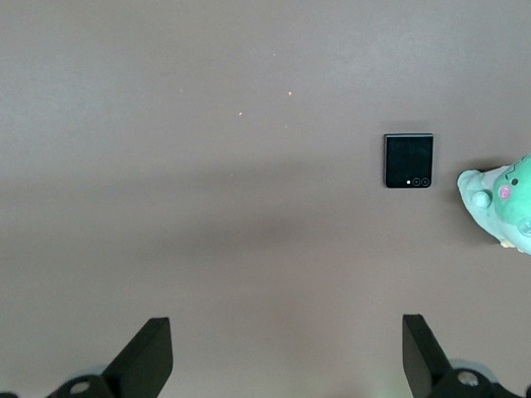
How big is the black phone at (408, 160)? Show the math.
True size ≈ 8.3 cm
Edge pixels: (408, 133), (408, 187)
Size in the image = 187 - 133 = 54 px
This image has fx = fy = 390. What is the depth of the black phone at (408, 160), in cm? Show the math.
Distance = focal length · true size / size in the image = 390 · 8.3 / 54 = 59.9 cm
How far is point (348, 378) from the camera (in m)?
0.69
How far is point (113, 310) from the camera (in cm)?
68.7
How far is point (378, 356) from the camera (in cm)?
67.6
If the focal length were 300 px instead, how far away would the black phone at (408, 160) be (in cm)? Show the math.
Distance = focal length · true size / size in the image = 300 · 8.3 / 54 = 46.1 cm
